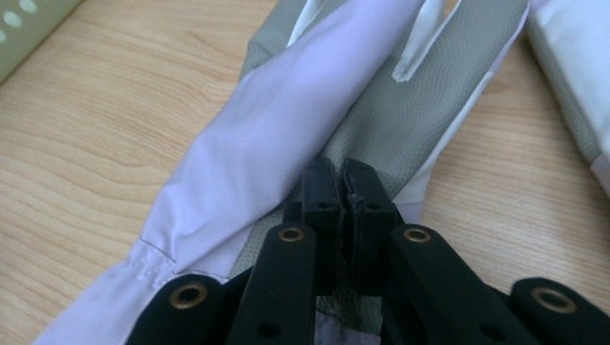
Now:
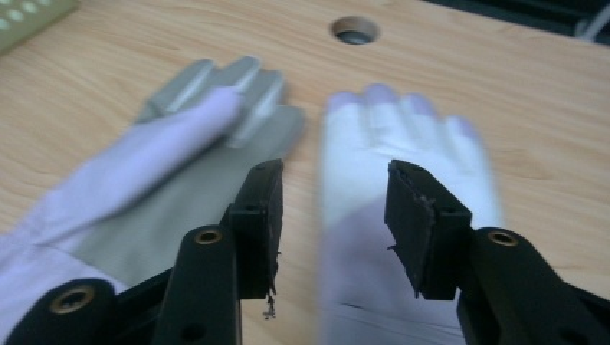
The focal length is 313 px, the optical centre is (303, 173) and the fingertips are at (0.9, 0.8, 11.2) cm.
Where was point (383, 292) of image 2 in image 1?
out of view
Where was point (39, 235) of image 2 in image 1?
[168, 255]
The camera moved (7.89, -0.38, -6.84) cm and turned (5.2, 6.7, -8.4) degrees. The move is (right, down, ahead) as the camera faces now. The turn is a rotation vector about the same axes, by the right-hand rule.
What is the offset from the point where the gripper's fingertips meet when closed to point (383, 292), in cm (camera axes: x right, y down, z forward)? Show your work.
Same point in image 1: out of view, so can't triangulate
Estimated depth ≈ 14.2 cm
Right of the camera = (x - centre x) * depth / focal length = (383 - 303) * 14.2 / 313 = 3.6 cm
Down from the camera = (y - centre y) * depth / focal length = (292 - 173) * 14.2 / 313 = 5.4 cm
Offset = (right, down, depth) - fingertips = (3.6, 5.4, 14.2) - (0.9, 0.8, 11.2) = (2.7, 4.6, 3.0) cm
Between the fingers? no
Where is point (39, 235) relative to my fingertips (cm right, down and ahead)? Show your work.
Same point in image 1: (168, 255)
Lens distortion: small
With the camera's turn undone = (168, 255) rotated by (-5.2, -6.7, 8.4) degrees = (104, 267)
Parallax in x = 104 - 39 = 65 px
Pixels from centre = 104 - 303 = -199 px
Depth = (focal length * move right - pixels from centre * move ahead) / parallax = (313 * 7.89 - (-199) * (-6.84)) / 65 = (2469.57 - 1361.16) / 65 = 1108.41 / 65 = 17.1 cm
Right of the camera ≈ -14.6 cm
Down from the camera ≈ 3.4 cm
Offset = (right, down, depth) - fingertips = (-14.6, 3.4, 17.1) - (0.9, 0.8, 11.2) = (-15.5, 2.6, 5.9) cm
Between the fingers? no
